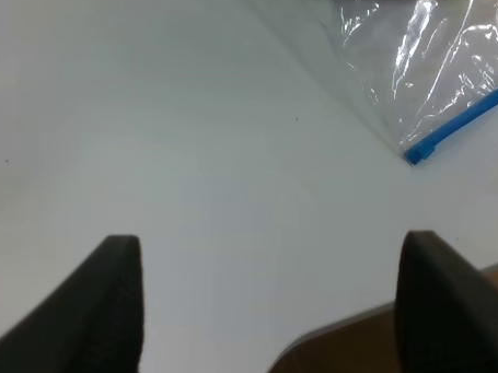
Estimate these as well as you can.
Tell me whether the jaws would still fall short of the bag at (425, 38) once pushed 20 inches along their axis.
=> No
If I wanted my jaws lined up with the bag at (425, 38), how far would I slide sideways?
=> 0.127 meters right
